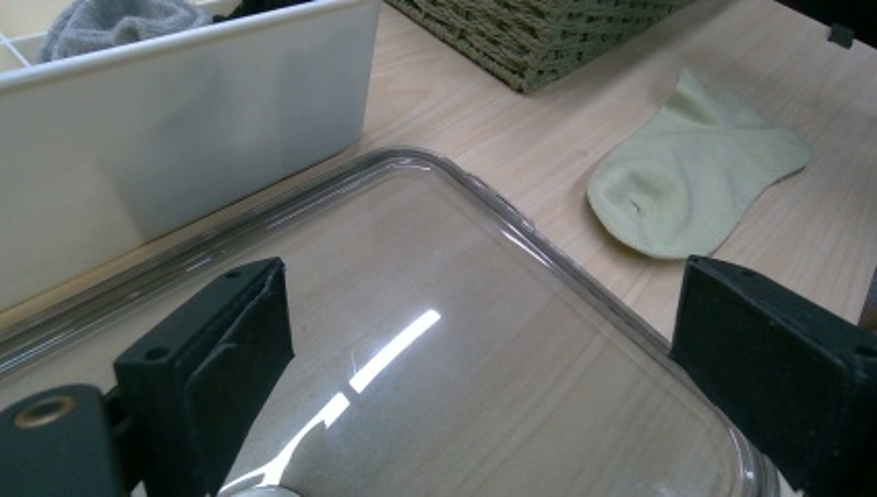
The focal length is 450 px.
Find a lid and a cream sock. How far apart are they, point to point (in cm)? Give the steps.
Lid: pixel (478, 379), depth ≈ 15.8 cm
Cream sock: pixel (677, 183), depth ≈ 24.0 cm
Gap across the image ≈ 14.0 cm
Depth gap = 24.0 - 15.8 = 8.2 cm
Straight-line distance = sqrt(gap across the image^2 + depth gap^2) = sqrt(14.0^2 + 8.2^2) = 16.2 cm
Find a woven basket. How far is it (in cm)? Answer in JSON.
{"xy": [528, 38], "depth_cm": 24.8}
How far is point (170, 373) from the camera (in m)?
0.06
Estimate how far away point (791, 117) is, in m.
0.32
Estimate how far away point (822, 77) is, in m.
0.36
